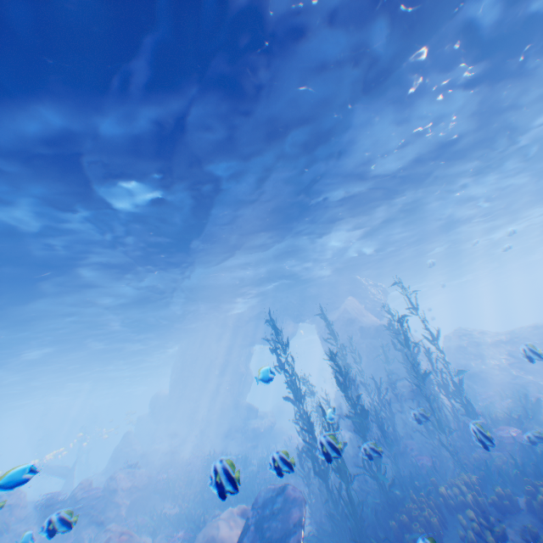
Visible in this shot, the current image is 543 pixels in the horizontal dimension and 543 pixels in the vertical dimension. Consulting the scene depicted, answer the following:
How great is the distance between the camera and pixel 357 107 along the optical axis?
29.4 ft

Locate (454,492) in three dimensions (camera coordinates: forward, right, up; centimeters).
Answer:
(809, 545, -658)

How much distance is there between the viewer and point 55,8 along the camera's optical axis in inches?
203

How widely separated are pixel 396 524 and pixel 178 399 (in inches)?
1084

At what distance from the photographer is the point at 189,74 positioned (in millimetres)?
6762

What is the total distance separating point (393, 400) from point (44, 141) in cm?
1902

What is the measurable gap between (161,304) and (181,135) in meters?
14.3

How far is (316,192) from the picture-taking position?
41.2ft

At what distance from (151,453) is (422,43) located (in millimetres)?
33474

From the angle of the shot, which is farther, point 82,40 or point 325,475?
point 325,475

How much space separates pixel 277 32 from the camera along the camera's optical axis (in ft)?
21.2

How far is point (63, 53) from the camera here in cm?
576

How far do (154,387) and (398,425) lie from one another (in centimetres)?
6488

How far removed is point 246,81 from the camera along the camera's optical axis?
7270mm

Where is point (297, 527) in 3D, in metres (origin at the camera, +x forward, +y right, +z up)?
(6.52, 0.62, -6.14)

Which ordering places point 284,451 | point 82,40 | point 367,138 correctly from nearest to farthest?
point 284,451 < point 82,40 < point 367,138

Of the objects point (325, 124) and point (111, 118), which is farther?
point (325, 124)

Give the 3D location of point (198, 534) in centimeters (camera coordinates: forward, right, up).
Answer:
(838, -224, -811)

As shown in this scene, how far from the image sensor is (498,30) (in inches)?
309

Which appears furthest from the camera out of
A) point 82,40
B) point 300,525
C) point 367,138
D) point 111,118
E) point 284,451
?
point 367,138

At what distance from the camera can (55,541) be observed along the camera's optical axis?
1296cm

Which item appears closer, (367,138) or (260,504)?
(260,504)

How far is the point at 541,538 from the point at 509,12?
13.1 metres
